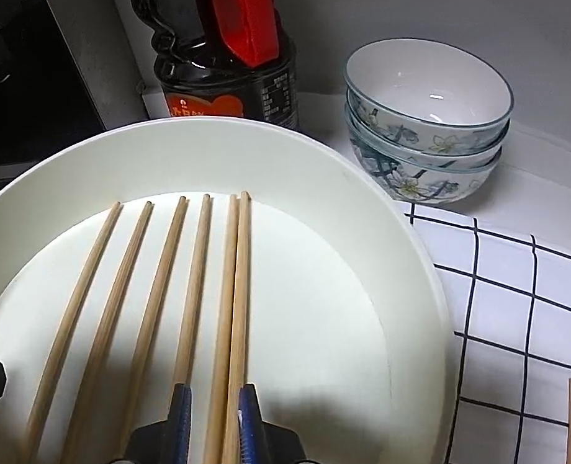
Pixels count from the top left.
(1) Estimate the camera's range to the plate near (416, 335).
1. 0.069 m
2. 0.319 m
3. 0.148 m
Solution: 3
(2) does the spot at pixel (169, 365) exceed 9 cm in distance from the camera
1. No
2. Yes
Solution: 2
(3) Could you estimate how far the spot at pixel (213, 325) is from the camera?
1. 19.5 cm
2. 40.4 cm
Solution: 1
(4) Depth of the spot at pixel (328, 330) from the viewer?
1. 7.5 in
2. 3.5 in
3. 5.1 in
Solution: 1
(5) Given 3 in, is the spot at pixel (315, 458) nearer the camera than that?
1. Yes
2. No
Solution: 2
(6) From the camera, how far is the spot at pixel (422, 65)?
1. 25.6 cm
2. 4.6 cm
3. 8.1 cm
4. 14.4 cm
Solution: 1
